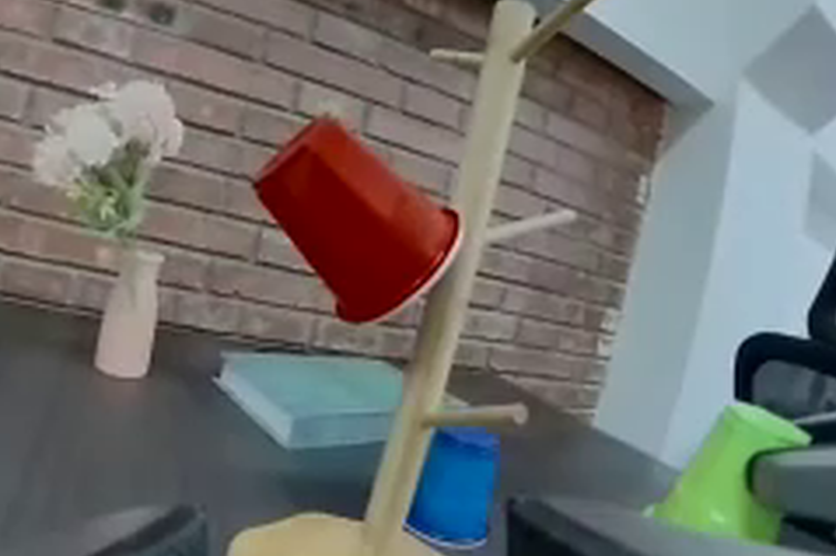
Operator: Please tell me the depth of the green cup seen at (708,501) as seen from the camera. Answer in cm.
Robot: 20.6 centimetres.
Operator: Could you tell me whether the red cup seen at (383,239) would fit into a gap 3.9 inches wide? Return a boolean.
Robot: True
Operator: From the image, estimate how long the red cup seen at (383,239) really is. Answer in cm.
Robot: 8.0 centimetres.
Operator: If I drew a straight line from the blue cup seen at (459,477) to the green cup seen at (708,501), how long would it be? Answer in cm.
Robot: 18.5 centimetres.
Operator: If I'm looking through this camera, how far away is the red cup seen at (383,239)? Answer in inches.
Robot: 8.4 inches.
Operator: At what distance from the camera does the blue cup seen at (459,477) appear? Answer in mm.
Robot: 360 millimetres.
